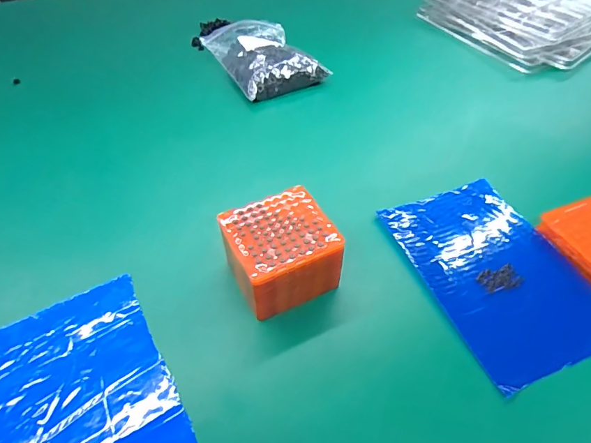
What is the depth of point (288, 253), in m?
0.340
